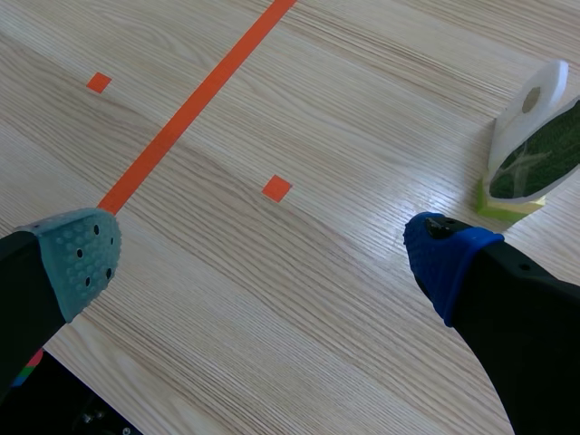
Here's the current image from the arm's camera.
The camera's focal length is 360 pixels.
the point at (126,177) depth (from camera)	32.1 centimetres
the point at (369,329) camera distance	27.3 centimetres
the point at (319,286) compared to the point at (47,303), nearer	The point at (47,303)
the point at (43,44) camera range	37.5 centimetres
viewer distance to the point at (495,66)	34.5 centimetres
